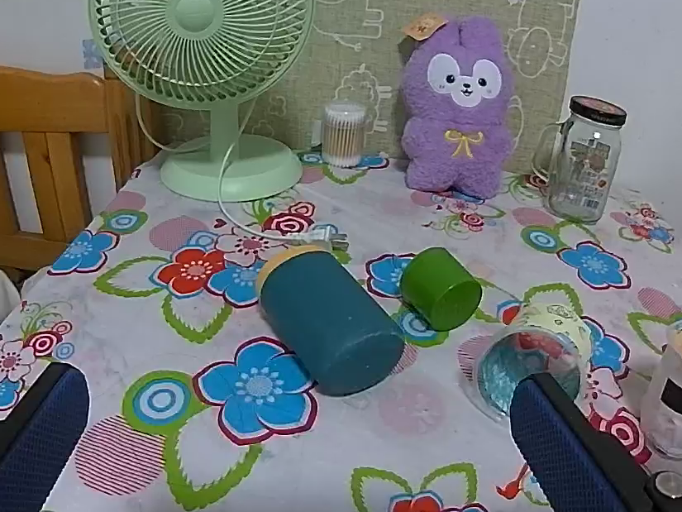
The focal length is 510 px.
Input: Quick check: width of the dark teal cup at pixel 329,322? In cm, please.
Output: Approximately 6.5 cm.
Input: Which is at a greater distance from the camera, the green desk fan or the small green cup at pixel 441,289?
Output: The green desk fan is deeper.
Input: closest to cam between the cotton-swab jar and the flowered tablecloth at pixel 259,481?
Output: The flowered tablecloth is nearer the lens.
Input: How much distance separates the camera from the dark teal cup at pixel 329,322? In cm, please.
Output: 31.6 cm.
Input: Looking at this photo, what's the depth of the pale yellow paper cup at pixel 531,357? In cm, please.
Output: Approximately 29.9 cm.
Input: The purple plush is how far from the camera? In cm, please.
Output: The purple plush sits about 55.6 cm away.
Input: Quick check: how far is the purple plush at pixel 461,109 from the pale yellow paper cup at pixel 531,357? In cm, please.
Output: 34.0 cm or so.
